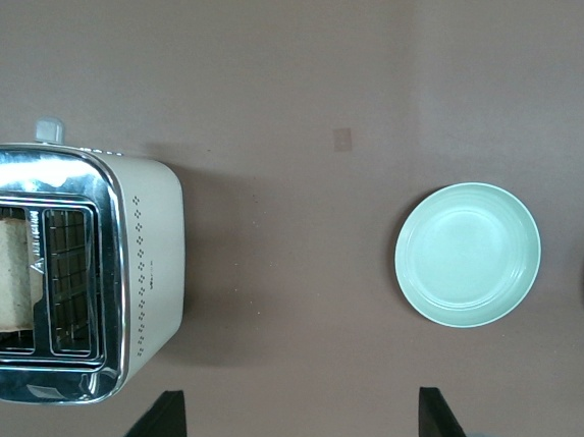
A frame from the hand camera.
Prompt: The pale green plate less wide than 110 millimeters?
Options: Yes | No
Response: No

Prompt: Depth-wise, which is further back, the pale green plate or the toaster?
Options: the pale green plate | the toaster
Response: the pale green plate

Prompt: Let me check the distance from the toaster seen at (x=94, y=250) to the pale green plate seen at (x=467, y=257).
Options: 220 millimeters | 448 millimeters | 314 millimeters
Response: 448 millimeters

